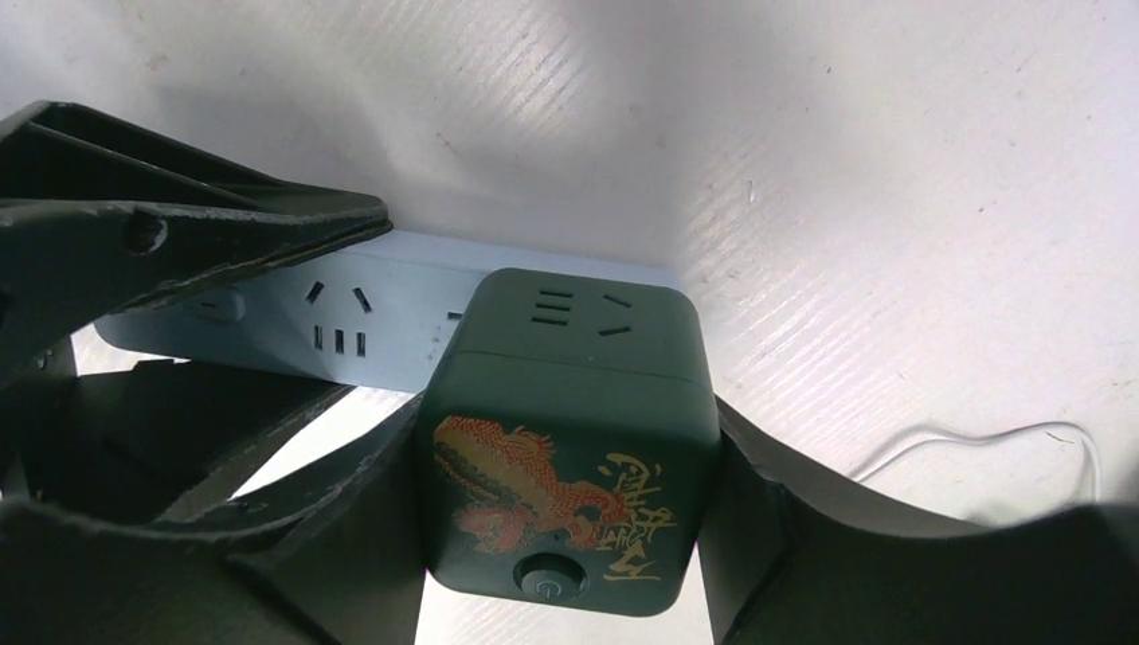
To bring the camera into contact with one of the pale blue power strip at 345,319 or the dark green plastic cube plug at 567,433, which needs less travel?
[a] the pale blue power strip [b] the dark green plastic cube plug
[b]

If the dark green plastic cube plug at 567,433 and the pale blue power strip at 345,319 got mixed up and traded places, where would the dark green plastic cube plug at 567,433 sit relative to the pale blue power strip at 345,319 afterward, right or left?
[a] right [b] left
[b]

If the picture were mirrored vertically, on which side of the pale blue power strip at 345,319 would the dark green plastic cube plug at 567,433 show up, right or left?
[a] right [b] left
[a]

